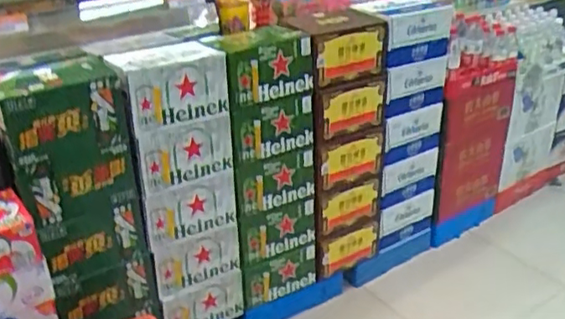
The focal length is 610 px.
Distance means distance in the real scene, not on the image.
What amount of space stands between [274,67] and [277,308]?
85.6 centimetres

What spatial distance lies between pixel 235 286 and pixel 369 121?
0.721m

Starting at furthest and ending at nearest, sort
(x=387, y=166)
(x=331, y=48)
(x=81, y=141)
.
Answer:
1. (x=387, y=166)
2. (x=331, y=48)
3. (x=81, y=141)

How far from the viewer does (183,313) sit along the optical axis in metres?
1.940

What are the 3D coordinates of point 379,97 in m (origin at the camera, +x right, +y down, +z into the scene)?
(0.332, -0.211, 2.074)

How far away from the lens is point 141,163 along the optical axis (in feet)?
5.433

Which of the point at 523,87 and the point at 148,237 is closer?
the point at 148,237

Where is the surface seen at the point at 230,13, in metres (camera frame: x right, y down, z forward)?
(-0.181, -0.509, 2.119)

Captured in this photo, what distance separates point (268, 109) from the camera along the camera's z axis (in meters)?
1.850

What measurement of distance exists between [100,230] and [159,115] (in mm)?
356

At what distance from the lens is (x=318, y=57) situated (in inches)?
74.79

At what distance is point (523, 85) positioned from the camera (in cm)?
265.2

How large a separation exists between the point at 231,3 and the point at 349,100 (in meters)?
0.542

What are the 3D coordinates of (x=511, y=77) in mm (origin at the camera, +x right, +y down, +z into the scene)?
(922, -329, 2433)

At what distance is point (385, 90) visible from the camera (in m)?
2.149

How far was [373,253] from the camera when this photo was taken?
7.767 ft

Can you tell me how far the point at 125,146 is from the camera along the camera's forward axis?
162.2cm

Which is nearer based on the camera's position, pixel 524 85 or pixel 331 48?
pixel 331 48

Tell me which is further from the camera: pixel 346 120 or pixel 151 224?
pixel 346 120

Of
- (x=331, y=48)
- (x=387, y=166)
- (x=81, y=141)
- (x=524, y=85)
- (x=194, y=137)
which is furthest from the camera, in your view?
(x=524, y=85)

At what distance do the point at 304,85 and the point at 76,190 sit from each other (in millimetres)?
750

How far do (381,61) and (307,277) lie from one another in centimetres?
81.0

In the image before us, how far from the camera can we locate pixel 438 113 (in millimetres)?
2269
